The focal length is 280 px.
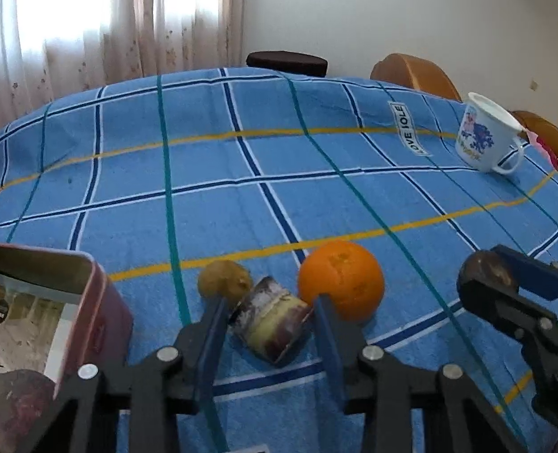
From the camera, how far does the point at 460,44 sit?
1.602 m

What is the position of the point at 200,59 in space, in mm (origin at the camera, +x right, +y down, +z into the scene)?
(-538, -1179, 1606)

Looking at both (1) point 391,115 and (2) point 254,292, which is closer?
(2) point 254,292

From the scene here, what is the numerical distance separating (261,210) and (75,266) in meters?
0.135

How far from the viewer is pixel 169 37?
3.908ft

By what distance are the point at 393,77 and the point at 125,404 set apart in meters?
1.696

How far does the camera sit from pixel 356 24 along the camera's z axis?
176.6 cm

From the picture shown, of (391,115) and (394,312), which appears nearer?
(394,312)

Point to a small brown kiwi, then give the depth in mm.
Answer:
(225, 278), 133 mm

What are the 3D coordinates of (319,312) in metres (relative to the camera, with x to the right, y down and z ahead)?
(0.016, 0.034, 0.104)

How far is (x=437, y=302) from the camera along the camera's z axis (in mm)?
156

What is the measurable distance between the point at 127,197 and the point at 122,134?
3.95 inches

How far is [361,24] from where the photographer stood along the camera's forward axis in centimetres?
175.3

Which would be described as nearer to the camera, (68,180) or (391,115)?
(68,180)

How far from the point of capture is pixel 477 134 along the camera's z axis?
0.299m

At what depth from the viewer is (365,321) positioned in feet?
0.473

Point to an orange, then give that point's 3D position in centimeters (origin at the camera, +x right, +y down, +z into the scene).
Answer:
[341,281], at (3.0, 2.6, 12.6)

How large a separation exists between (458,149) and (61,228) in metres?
0.505

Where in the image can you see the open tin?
(23, 267)

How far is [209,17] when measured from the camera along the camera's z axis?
145.7 cm
